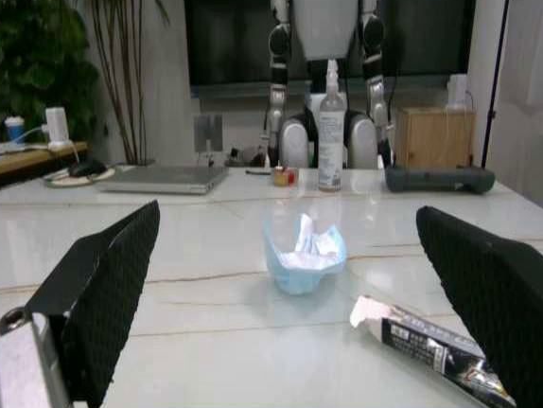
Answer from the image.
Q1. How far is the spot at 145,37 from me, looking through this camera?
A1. 8.5 feet.

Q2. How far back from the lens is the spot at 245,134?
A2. 8.4 feet.

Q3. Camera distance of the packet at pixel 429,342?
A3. 0.9 feet.

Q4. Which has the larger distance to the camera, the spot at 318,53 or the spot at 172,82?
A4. The spot at 172,82.

